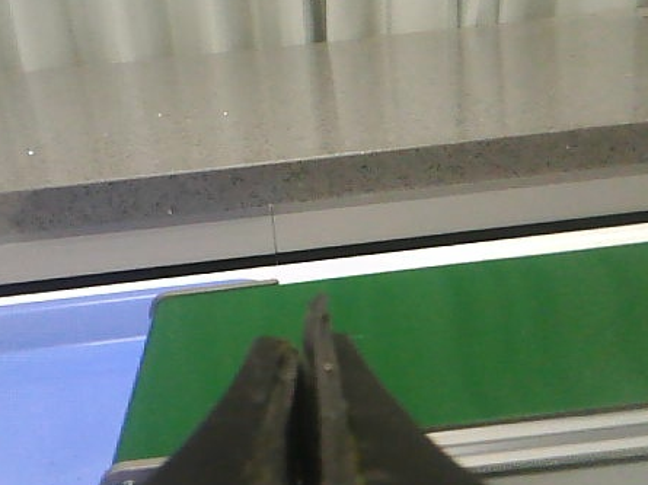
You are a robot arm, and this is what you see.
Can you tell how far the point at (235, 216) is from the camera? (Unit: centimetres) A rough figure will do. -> About 60 cm.
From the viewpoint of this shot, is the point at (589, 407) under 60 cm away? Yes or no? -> Yes.
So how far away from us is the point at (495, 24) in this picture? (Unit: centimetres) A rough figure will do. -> About 121 cm.
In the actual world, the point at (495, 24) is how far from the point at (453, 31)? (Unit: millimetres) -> About 91 mm.
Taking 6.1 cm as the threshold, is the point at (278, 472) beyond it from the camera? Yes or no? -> Yes.
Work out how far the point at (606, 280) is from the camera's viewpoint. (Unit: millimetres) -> About 408 mm.
